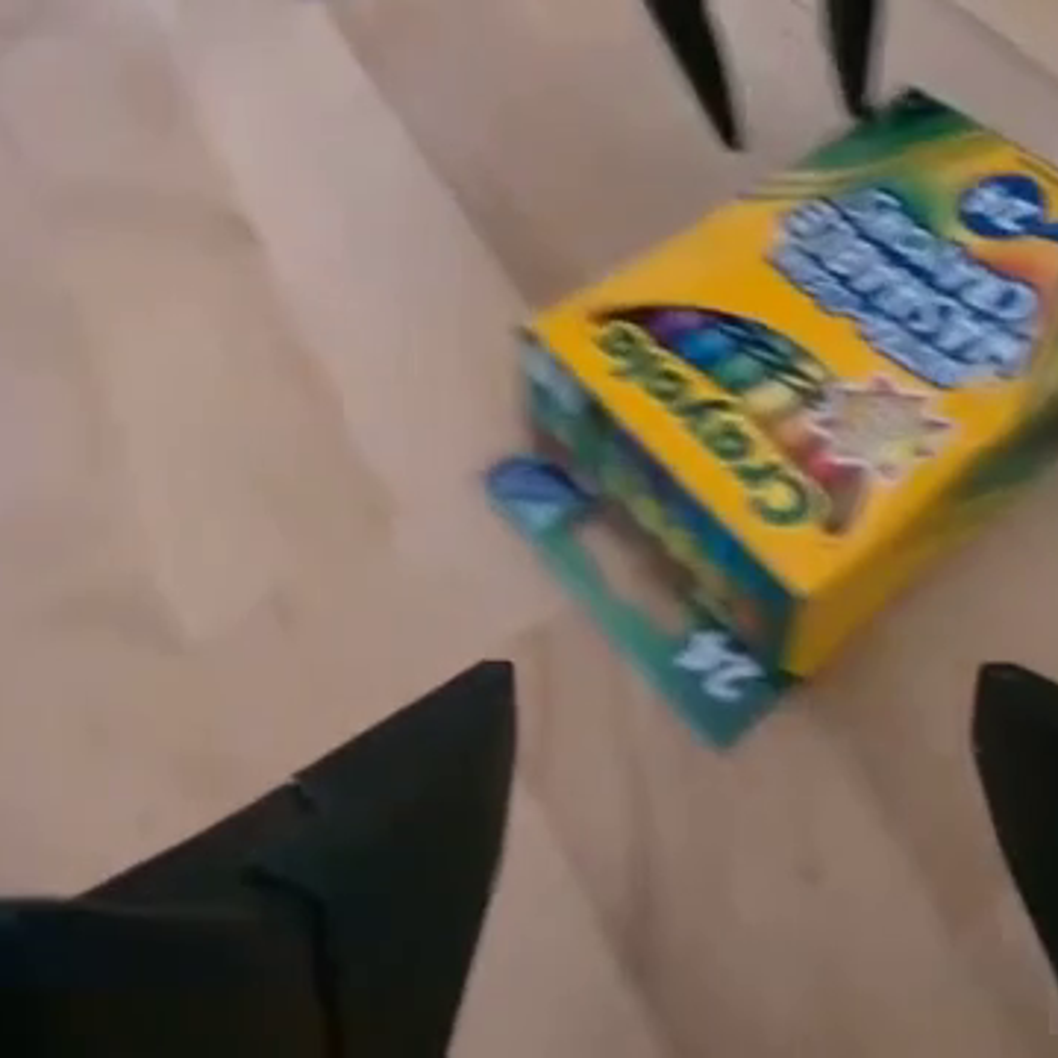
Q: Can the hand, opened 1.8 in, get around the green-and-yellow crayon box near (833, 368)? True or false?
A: false
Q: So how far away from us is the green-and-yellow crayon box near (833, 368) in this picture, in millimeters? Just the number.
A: 171
